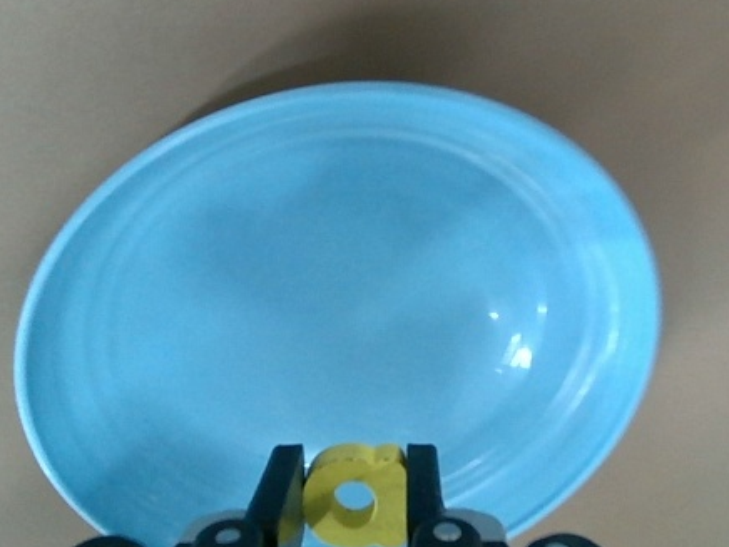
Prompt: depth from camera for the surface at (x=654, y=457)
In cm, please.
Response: approx. 28.7 cm

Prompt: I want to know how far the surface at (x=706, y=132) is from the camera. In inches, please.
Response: approx. 8.2 in

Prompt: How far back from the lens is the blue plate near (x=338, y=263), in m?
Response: approx. 0.207 m

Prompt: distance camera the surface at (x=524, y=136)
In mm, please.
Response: approx. 173 mm

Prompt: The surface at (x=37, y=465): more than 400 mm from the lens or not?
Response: no

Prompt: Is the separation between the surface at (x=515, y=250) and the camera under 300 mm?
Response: yes

